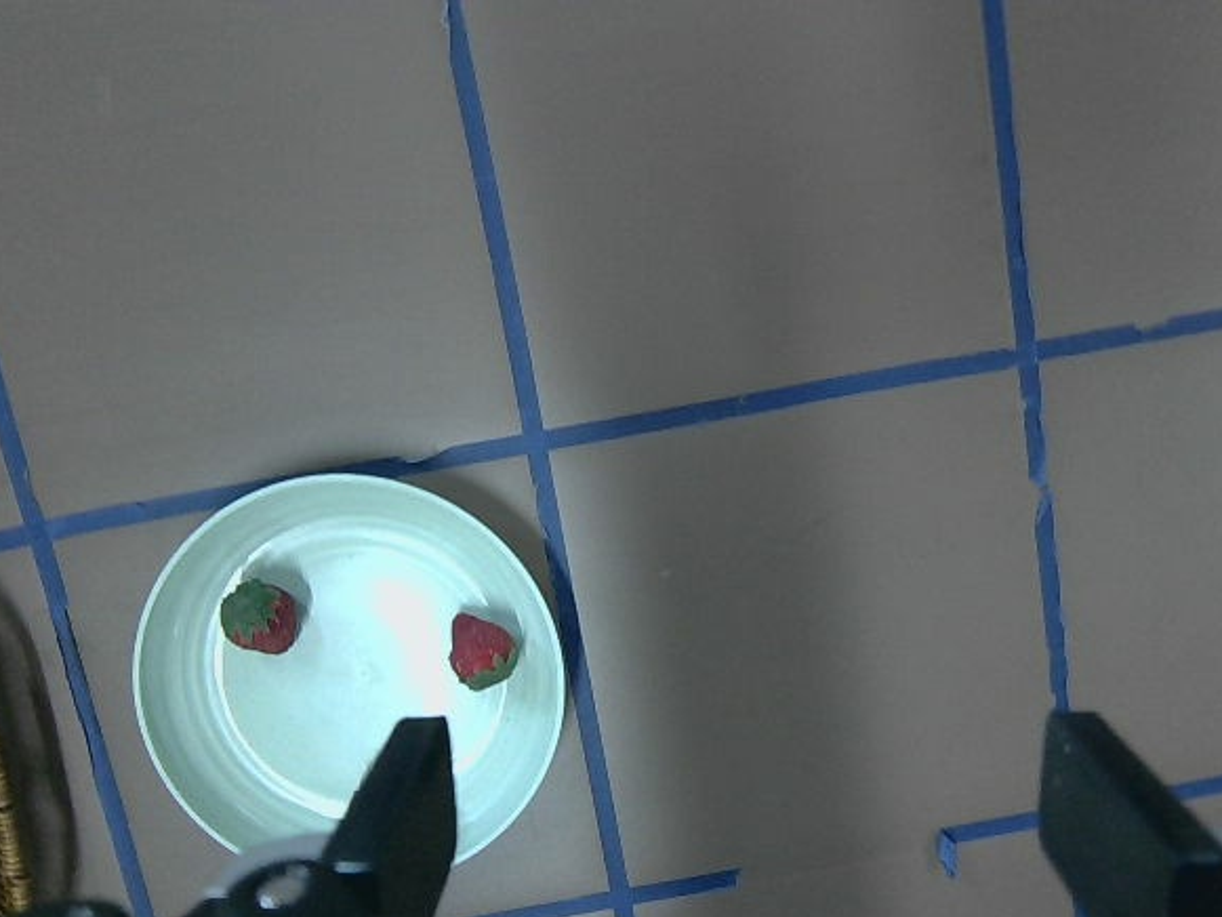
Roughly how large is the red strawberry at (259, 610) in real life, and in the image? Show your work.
True size: about 3.2 cm
Edge pixels: (259, 581), (259, 650)
Size in pixels = 650 - 581 = 69 px
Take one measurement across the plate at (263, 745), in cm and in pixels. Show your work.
True size: about 19.7 cm
Edge pixels: (136, 655), (562, 675)
Size in pixels = sqrt((562 - 136)^2 + (675 - 655)^2) = 426 px
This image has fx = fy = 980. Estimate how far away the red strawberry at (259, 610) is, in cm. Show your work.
Depth = focal length * true size / size in pixels = 980 * 3.2 / 69 = 45.4 cm
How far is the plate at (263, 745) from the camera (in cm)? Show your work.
Depth = focal length * true size / size in pixels = 980 * 19.7 / 426 = 45.3 cm
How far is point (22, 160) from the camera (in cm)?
43.5
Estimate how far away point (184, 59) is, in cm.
43.1
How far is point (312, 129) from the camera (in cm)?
43.8
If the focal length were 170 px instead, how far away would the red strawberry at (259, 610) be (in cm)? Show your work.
Depth = focal length * true size / size in pixels = 170 * 3.2 / 69 = 7.9 cm
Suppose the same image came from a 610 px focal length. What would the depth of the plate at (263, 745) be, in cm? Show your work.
Depth = focal length * true size / size in pixels = 610 * 19.7 / 426 = 28.2 cm
